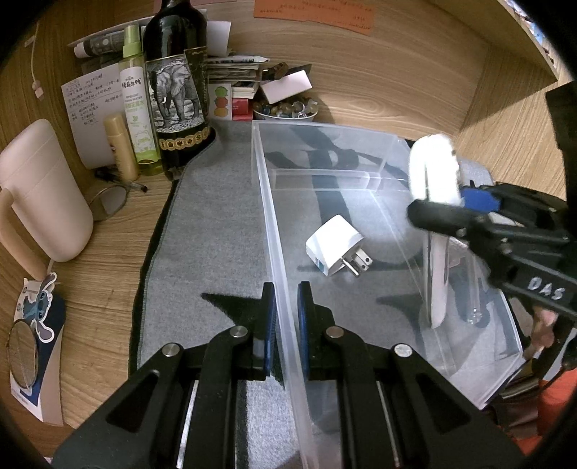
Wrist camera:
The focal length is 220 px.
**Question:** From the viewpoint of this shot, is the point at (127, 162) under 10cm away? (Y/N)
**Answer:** N

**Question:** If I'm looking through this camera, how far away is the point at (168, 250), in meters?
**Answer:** 0.18m

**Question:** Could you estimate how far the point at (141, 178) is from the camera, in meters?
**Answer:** 0.25m

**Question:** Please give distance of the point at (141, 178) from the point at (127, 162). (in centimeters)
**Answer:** 3cm

